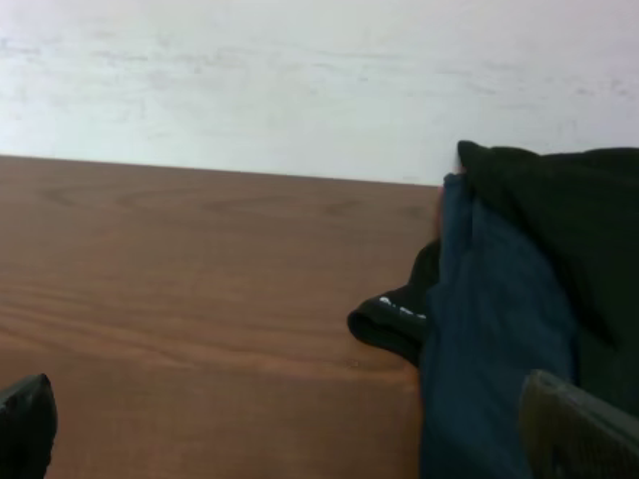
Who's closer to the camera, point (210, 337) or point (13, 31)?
point (210, 337)

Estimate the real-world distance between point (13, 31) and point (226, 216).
roughly 355 millimeters

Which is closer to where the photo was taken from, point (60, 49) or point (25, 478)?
point (25, 478)

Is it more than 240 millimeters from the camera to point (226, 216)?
yes

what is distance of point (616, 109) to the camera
roughly 559 millimeters

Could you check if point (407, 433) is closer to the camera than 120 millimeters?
no

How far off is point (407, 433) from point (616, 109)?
roughly 474 millimeters

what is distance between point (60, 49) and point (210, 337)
roughly 437 millimeters

